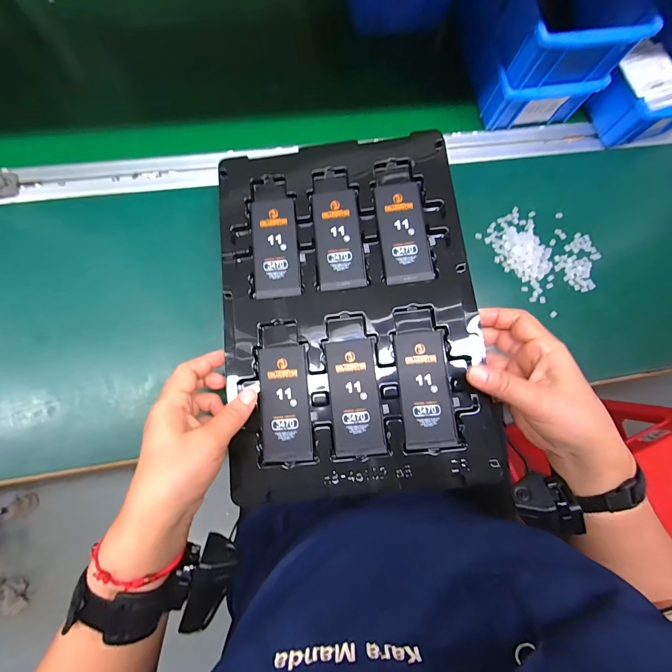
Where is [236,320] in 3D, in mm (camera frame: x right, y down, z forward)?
(-93, -14, 322)

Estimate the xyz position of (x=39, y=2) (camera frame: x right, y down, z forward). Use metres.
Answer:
(-0.369, -0.415, 0.430)

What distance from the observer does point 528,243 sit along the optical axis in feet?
1.388

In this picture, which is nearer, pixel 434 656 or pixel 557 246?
pixel 434 656

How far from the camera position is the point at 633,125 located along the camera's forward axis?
42.3 cm

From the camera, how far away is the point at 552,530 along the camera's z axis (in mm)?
284

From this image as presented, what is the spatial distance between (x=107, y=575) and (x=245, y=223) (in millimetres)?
295

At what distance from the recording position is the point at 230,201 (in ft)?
1.119

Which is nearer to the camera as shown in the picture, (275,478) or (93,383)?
(275,478)

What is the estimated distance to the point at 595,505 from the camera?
277 mm

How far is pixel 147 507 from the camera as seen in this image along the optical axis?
0.224 meters

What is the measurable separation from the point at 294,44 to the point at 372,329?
1.735 feet

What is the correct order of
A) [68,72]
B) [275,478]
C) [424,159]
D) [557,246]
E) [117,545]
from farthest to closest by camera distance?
[68,72] → [557,246] → [424,159] → [275,478] → [117,545]

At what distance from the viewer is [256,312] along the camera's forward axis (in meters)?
0.322

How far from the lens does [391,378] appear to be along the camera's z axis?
308mm

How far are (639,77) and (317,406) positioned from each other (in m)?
0.532

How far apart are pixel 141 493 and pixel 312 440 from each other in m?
0.130

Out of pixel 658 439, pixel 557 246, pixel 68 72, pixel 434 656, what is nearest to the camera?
pixel 434 656

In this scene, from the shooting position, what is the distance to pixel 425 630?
0.185 m

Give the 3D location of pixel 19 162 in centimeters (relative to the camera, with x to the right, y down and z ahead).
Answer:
(-42.7, -23.3, 46.5)

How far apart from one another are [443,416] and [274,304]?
181 millimetres

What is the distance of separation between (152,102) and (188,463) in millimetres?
600

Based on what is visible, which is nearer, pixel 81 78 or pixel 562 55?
pixel 562 55
